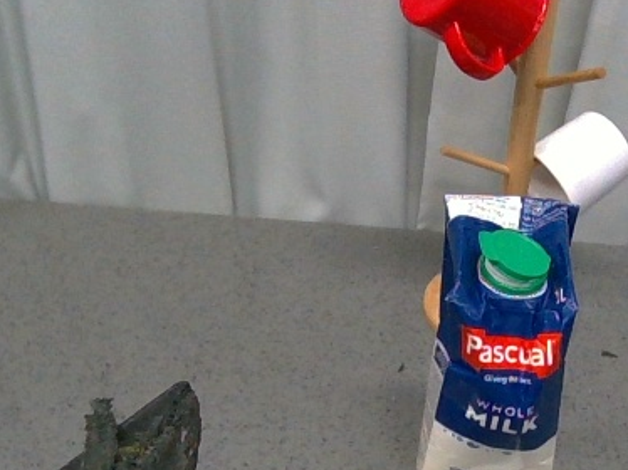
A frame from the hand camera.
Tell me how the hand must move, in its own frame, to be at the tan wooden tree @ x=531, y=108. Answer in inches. right: 3.0 inches; down: 2.5 inches; forward: 15.9 inches
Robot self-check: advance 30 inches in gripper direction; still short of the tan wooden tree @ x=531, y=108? no
